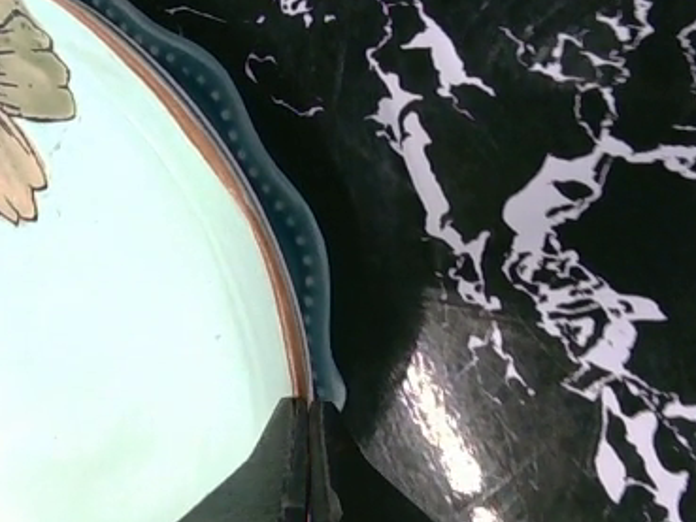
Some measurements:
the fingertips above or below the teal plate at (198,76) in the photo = Below.
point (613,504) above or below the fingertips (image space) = Below.
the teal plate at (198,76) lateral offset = 23 mm to the left.
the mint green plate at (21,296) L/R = Left.
